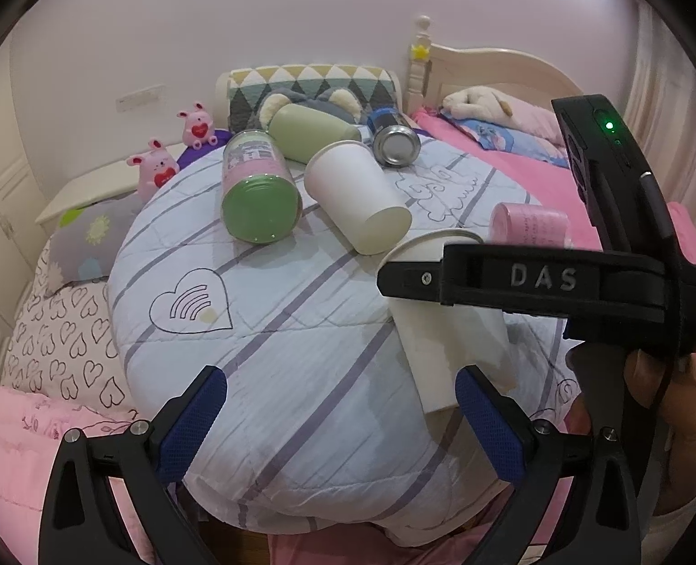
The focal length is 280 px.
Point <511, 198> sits thirteen inches from the camera.
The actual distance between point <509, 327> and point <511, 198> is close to nine inches.
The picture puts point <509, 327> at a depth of seven inches.
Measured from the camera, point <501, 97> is thirty-seven inches away.
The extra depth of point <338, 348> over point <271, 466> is two inches.
